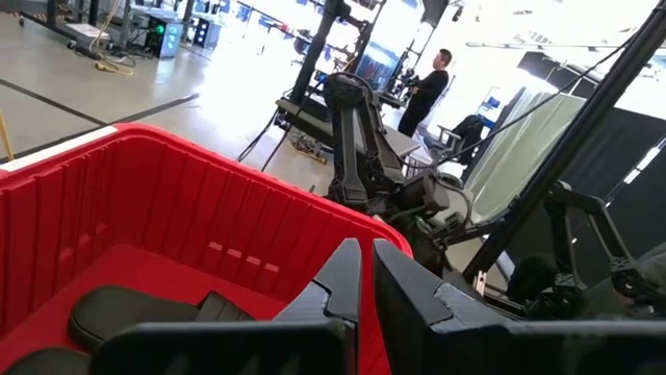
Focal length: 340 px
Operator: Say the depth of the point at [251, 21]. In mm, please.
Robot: 4796mm
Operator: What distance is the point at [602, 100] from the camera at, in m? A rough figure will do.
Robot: 0.61m
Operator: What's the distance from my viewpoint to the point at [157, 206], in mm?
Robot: 494mm
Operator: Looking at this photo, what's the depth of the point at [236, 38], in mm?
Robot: 4907mm
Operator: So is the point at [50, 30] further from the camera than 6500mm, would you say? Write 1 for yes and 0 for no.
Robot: 0
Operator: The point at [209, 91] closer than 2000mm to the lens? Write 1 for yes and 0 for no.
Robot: 0
